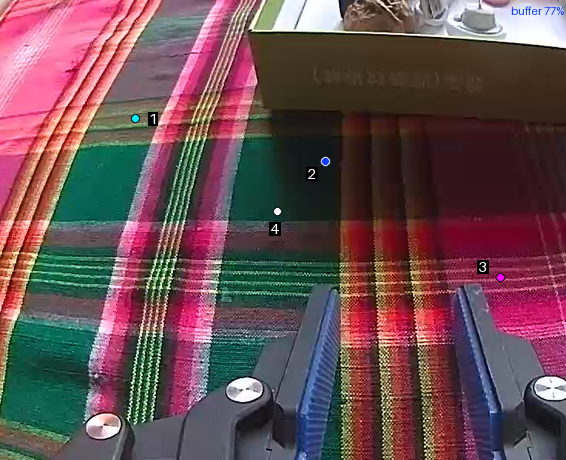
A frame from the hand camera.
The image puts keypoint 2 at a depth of 6.4 in.
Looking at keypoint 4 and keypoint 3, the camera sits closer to keypoint 3.
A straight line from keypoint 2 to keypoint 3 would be 2.8 in long.
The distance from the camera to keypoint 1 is 7.6 in.
